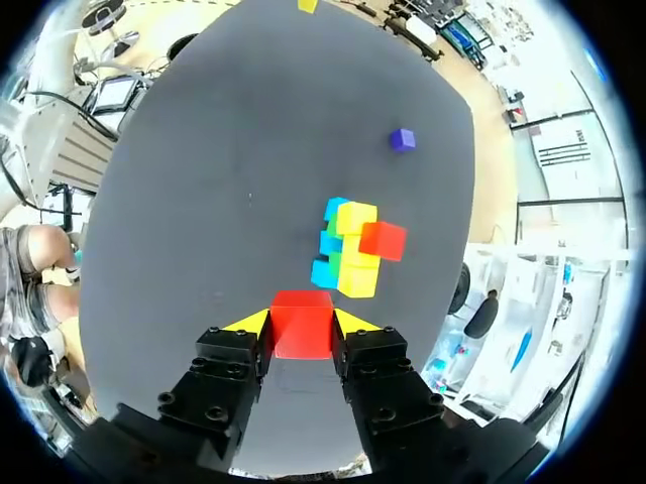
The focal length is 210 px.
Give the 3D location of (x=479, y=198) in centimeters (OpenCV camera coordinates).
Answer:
(156.9, -34.7, 149.8)

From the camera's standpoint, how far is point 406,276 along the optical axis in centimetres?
32.3

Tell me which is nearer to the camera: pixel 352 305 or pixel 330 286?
pixel 330 286

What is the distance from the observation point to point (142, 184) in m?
0.207

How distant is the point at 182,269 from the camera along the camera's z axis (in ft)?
0.747

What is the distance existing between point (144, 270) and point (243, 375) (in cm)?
23.9

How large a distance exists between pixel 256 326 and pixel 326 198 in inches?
8.47

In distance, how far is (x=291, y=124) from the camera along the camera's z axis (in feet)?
0.865

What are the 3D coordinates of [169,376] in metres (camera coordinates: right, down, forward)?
(-0.213, 0.213, 0.215)

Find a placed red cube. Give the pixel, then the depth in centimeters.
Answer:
(383, 241), 17.5 centimeters

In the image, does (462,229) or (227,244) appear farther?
(462,229)

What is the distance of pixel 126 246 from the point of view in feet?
0.660

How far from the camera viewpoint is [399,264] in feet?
1.044

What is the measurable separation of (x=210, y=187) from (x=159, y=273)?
0.128 meters

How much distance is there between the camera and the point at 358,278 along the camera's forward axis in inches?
7.84

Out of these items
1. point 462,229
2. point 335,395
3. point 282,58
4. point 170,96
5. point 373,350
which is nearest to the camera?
point 373,350

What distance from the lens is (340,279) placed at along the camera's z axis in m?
0.223

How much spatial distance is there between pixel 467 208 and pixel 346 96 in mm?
343
